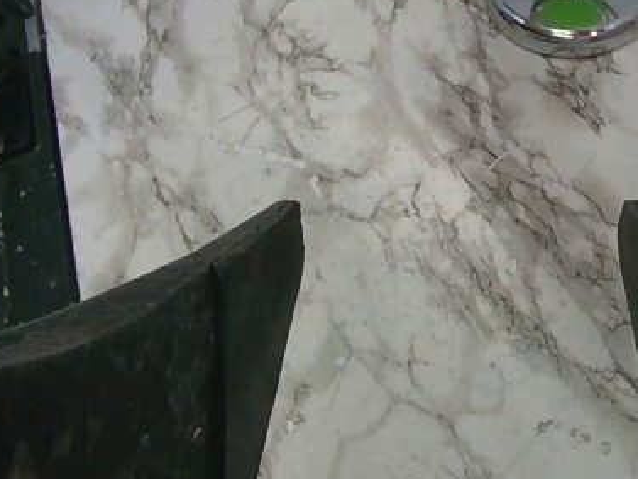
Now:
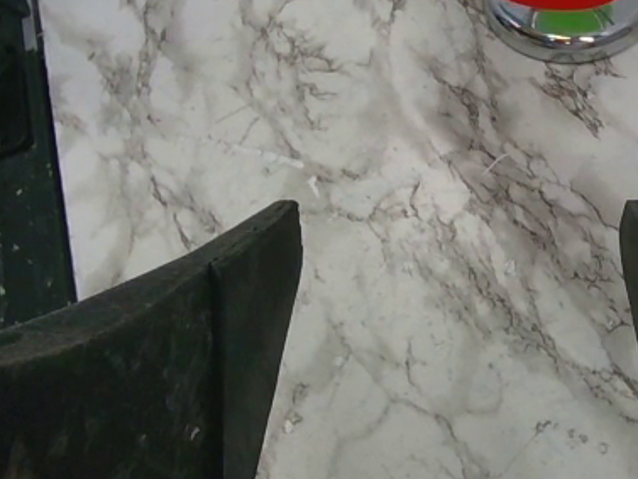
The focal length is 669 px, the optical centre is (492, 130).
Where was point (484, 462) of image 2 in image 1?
[486, 462]
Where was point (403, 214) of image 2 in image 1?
[404, 213]
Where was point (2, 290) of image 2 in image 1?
[6, 291]
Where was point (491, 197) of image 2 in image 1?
[493, 195]
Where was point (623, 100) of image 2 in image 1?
[625, 98]
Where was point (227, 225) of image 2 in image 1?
[229, 226]
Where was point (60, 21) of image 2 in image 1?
[62, 22]
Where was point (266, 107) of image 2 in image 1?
[268, 107]
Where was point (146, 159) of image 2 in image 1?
[148, 160]
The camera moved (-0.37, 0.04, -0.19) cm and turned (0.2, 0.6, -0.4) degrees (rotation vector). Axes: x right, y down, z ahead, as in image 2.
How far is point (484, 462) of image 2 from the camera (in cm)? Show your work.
In image 1: (486, 462)
Lens distortion: small
With the camera's turn undone = (486, 462) rotated by (-0.2, -0.6, 0.4) degrees = (477, 465)
Parallax in x = 477 - 484 = -7 px, too small to triangulate
Depth ≈ 37.9 cm
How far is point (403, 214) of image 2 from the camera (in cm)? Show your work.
In image 1: (404, 213)
Lens distortion: small
With the camera's turn undone = (404, 213) rotated by (-0.2, -0.6, 0.4) degrees = (396, 215)
Parallax in x = 396 - 403 = -7 px, too small to triangulate
Depth ≈ 46.7 cm
